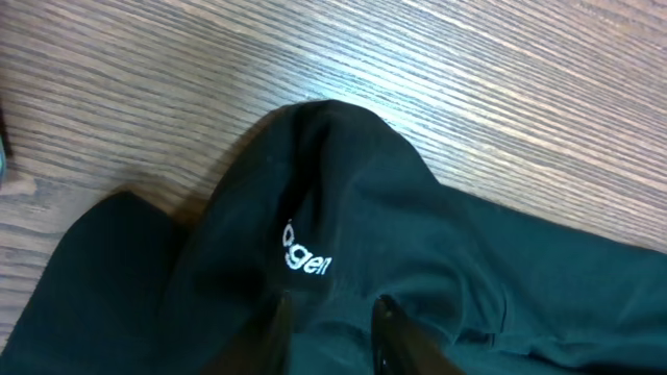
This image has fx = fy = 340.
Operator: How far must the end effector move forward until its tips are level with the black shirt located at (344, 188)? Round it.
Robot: Still 7 cm.
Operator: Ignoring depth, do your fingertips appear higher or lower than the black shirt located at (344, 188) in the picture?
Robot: The fingertips are lower in the picture.
